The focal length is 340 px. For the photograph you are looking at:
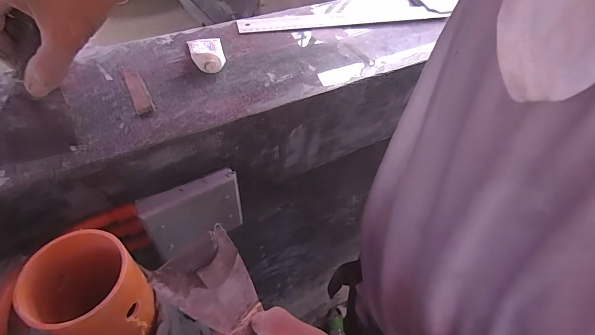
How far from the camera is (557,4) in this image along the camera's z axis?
0.127 meters

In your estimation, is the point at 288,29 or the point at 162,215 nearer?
the point at 162,215

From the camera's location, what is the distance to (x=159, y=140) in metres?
0.347

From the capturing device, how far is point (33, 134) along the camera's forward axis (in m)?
0.283

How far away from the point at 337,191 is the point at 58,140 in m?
0.540

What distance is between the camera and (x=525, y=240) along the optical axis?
19.9 centimetres

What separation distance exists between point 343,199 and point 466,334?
1.594 feet

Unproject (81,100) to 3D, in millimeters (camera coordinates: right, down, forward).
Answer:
(-249, -77, 389)

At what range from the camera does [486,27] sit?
19.5 cm

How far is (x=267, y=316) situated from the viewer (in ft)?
0.835

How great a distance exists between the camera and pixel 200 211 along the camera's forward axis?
0.422 meters

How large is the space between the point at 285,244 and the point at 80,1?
2.010ft

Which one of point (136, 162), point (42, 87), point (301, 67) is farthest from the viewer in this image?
point (301, 67)

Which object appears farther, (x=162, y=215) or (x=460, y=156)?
(x=162, y=215)

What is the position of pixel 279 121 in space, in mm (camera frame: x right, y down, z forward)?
(-22, -56, 413)

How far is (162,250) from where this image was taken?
43.5 centimetres

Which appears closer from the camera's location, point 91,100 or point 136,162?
point 136,162

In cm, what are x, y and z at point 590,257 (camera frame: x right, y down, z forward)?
(14.5, 4.5, 16.6)

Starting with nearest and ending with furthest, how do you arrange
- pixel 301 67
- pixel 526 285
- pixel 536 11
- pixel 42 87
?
pixel 536 11
pixel 526 285
pixel 42 87
pixel 301 67

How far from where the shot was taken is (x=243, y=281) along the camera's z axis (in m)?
0.293

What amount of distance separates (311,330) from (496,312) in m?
0.136

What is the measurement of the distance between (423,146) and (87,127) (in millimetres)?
334

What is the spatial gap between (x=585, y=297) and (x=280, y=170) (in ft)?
1.194
